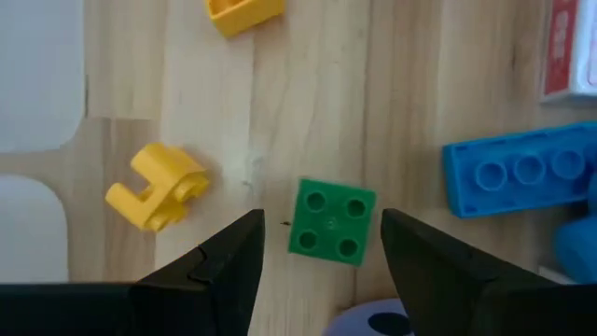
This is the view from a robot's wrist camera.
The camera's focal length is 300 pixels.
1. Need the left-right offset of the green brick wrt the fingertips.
Right by 0.003 m
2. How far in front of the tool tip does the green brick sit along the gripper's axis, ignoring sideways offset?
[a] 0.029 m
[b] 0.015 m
b
